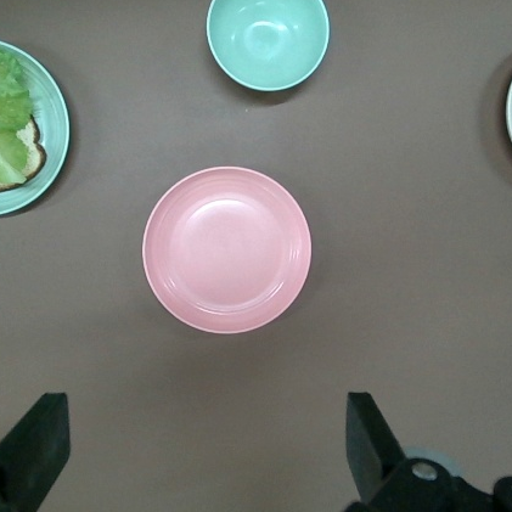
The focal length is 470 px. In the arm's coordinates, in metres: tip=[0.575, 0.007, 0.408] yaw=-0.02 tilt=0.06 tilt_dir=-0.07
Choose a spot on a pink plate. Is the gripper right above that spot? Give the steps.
Pink plate: pixel (228, 235)
Where the gripper would land: (211, 246)
Error right in the image ≈ 0.020 m
Error up in the image ≈ 0.013 m
Image right, in the arm's axes = (cos(yaw), sin(yaw)) = (cos(-0.02), sin(-0.02)) = (1.000, -0.020)
Image up, in the arm's axes = (-sin(yaw), cos(yaw)) = (0.020, 1.000)
Move = error right × image right + error up × image up = 0.020 × (1.000, -0.020) + 0.013 × (0.020, 1.000) = (0.020, 0.013) m
Goal = tip + move = (0.575, 0.007) + (0.020, 0.013) = (0.595, 0.020) m
Distance to move = √(0.020² + 0.013²) = 0.024 m
Lined up (within 0.02 m)? 0.024 ≥ 0.02, so no
